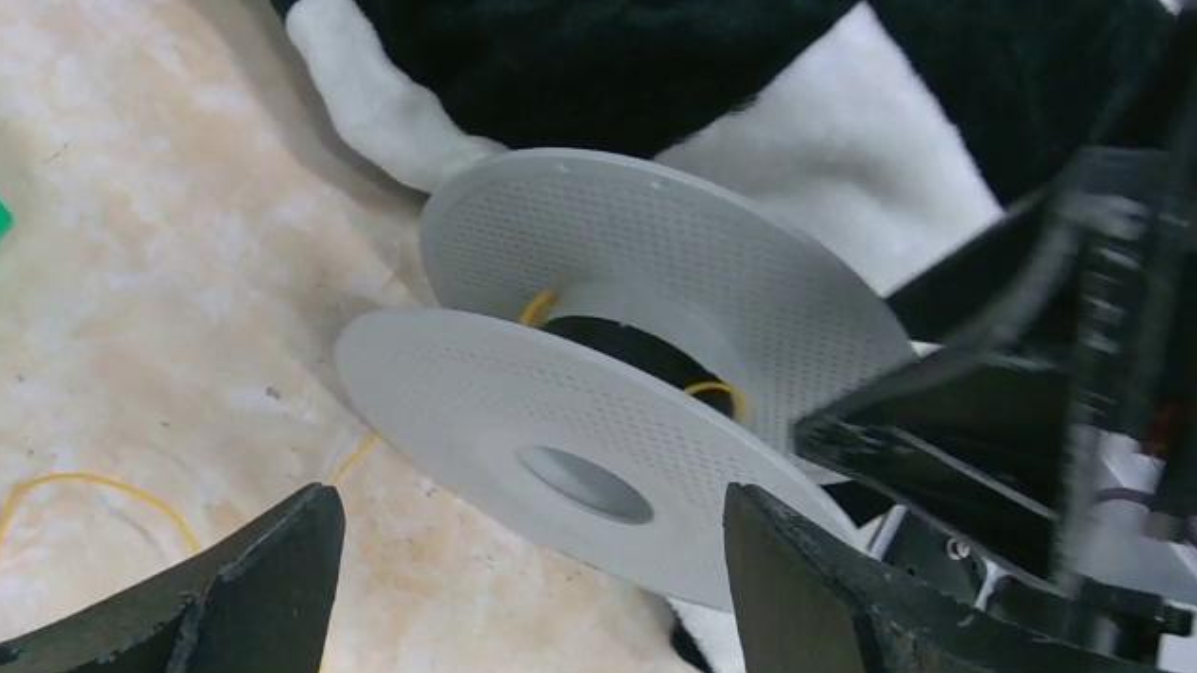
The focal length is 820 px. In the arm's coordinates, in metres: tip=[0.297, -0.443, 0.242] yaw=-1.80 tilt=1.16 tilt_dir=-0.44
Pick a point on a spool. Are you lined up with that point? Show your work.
Spool: pixel (549, 420)
Where the gripper would land, going straight down: (305, 556)
Gap right in the picture ≈ 0.042 m
Gap up in the picture ≈ 0.034 m
Picture right, in the arm's axes = (cos(yaw), sin(yaw)) = (cos(-1.80), sin(-1.80)) = (-0.227, -0.974)
Picture up, in the arm's axes = (-sin(yaw), cos(yaw)) = (0.974, -0.227)
Move = gap right × picture right + gap up × picture up = 0.042 × (-0.227, -0.974) + 0.034 × (0.974, -0.227) = (0.024, -0.049) m
Goal = tip + move = (0.297, -0.443) + (0.024, -0.049) = (0.321, -0.492) m
Distance to move = √(0.024² + (-0.049)²) = 0.055 m
Lined up (within 0.02 m)? 0.055 ≥ 0.02, so no
